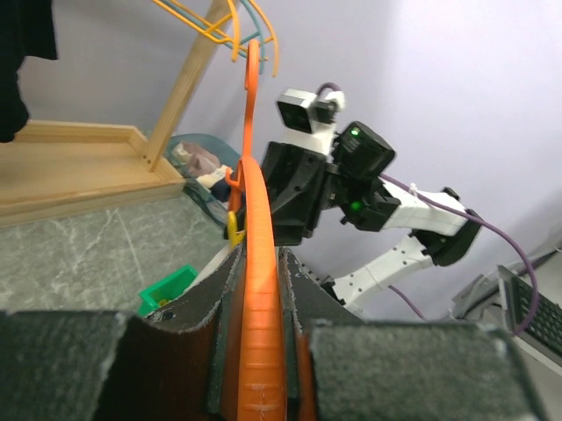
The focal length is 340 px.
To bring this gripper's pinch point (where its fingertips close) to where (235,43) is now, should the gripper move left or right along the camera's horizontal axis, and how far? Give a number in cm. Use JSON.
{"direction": "left", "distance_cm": 6.3}

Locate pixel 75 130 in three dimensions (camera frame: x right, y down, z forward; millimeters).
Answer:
(-480, -193, 798)

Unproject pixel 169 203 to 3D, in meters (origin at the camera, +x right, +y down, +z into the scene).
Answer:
(-0.279, -0.024, 0.864)

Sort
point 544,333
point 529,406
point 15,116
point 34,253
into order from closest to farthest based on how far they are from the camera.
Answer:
point 529,406, point 15,116, point 34,253, point 544,333

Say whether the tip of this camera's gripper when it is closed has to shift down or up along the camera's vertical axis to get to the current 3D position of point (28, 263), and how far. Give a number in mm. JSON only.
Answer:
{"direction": "down", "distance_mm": 64}

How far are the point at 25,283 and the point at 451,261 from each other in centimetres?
72.1

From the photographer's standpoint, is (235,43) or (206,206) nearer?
(235,43)

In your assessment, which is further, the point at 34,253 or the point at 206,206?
the point at 206,206

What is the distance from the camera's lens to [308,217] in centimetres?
38.1

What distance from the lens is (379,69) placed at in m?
0.867

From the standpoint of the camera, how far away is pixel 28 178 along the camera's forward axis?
2.169 feet

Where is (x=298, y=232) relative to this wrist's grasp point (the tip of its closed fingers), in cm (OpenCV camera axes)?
(2.6, 0.4, 22.3)

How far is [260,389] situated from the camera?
0.292 ft

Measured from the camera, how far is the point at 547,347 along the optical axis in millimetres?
627

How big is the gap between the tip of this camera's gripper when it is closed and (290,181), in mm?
213

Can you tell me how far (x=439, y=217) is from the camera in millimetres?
560

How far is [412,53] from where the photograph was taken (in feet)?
2.712

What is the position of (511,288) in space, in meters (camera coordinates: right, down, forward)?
(0.494, 0.163, 0.725)

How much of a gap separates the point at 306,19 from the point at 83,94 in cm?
60.2

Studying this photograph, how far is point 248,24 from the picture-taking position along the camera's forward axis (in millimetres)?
991

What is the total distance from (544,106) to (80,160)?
3.413 feet

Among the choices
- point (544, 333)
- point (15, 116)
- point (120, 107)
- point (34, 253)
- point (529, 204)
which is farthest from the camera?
point (120, 107)

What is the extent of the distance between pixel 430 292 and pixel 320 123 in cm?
73.8

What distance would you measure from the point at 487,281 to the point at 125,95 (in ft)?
3.427

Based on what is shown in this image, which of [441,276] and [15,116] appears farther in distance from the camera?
[441,276]

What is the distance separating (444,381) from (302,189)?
12.65 inches

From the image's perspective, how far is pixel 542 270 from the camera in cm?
79.9
